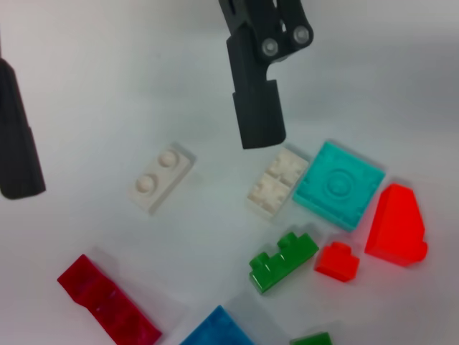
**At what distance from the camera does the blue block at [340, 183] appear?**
202 millimeters

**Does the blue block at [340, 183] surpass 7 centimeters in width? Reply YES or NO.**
NO

